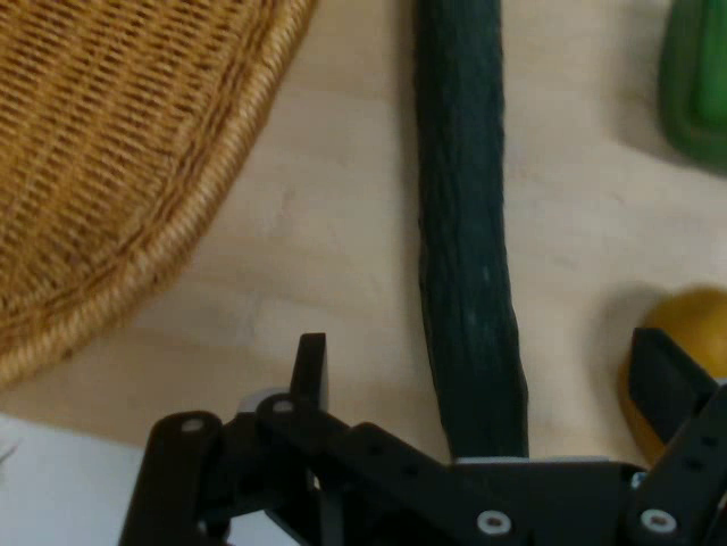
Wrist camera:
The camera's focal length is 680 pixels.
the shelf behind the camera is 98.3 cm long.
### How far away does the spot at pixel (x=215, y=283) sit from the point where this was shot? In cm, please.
About 28.2 cm.

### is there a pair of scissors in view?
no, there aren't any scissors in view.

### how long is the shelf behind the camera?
the shelf is 98.3 cm long.

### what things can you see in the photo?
there's a woven wicker item, a long dark green cucumber, a rounded orange-yellow object, part of a green object and a black gripper.

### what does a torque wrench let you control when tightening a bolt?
it lets you control how much twisting force you put on the bolt.

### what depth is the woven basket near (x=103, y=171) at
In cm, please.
About 28.6 cm.

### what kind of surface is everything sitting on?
a light wooden surface

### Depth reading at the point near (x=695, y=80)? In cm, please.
About 28.0 cm.

